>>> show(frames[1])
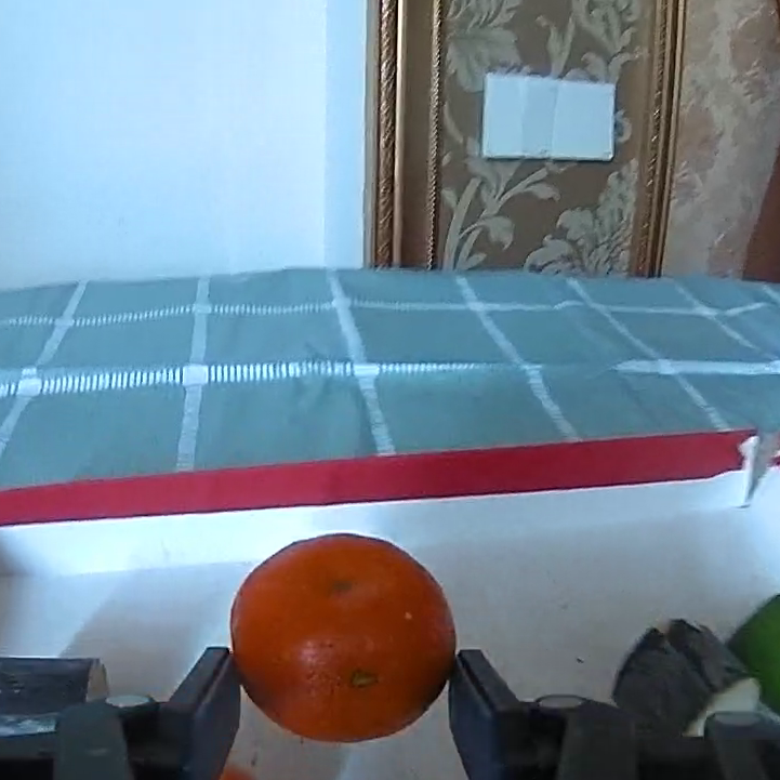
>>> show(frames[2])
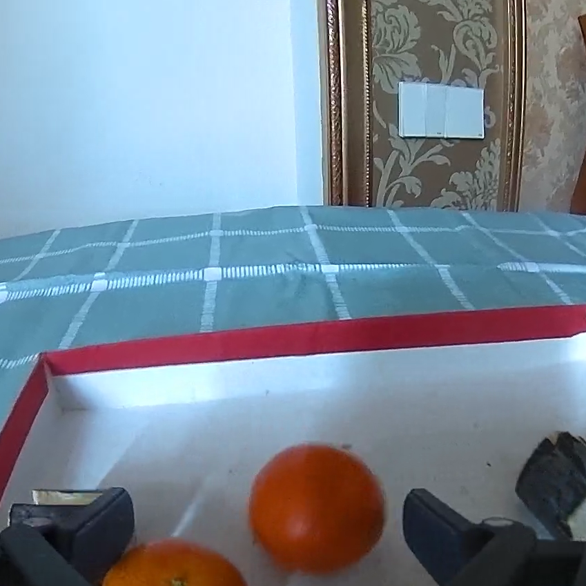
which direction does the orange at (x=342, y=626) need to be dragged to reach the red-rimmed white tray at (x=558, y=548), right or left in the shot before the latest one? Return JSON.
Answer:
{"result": "right"}
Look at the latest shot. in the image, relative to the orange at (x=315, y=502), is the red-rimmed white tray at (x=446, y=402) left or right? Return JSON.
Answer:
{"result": "right"}
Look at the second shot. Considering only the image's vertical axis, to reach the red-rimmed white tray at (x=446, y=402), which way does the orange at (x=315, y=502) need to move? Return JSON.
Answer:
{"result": "up"}
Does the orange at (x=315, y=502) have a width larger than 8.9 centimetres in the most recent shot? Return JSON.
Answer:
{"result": false}
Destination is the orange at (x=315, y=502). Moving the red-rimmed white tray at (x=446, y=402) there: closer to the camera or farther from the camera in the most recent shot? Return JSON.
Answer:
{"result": "closer"}
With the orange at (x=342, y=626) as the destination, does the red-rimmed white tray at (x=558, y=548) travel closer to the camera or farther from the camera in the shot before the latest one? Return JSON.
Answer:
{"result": "closer"}
